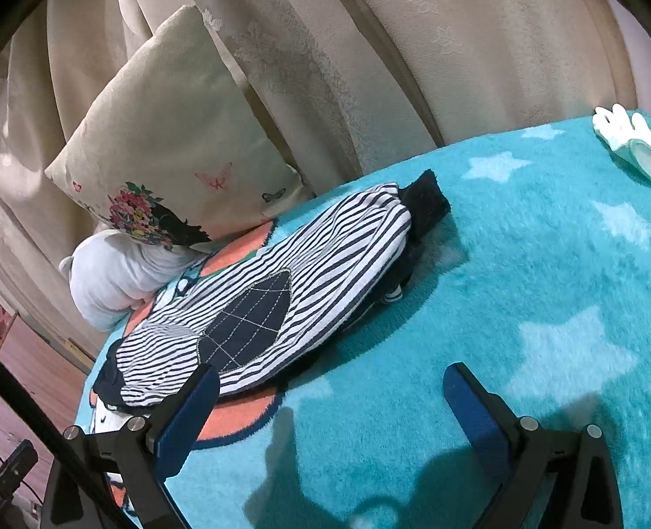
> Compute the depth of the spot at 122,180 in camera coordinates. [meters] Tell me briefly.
The camera sees the spot at 122,180 at a depth of 0.236 m.
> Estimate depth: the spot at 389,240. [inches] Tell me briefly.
The range from the camera to the spot at 389,240 is 5.0 in.
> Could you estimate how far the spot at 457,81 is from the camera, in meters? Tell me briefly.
Relative to the camera, the spot at 457,81 sits at a depth of 0.211 m.
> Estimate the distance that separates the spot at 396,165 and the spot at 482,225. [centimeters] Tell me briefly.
The distance of the spot at 396,165 from the spot at 482,225 is about 14.1 cm.
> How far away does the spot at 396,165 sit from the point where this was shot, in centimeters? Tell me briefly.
Along the camera's viewing axis, the spot at 396,165 is 26.7 cm out.
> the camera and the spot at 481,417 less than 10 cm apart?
Yes
